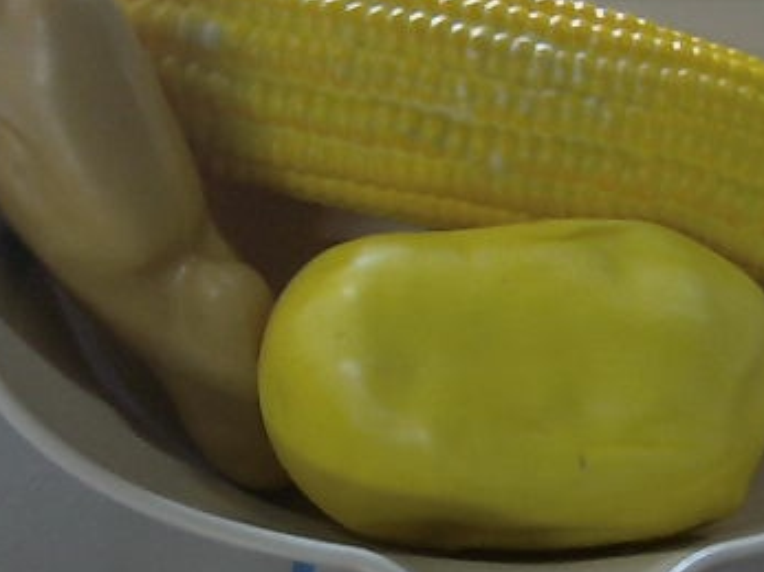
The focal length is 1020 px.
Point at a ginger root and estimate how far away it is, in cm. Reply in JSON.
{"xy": [93, 159], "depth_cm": 15.7}
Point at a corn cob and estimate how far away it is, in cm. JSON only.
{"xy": [511, 97], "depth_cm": 17.3}
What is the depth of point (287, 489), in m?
0.184
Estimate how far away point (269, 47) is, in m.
0.173
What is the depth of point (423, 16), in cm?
17.3
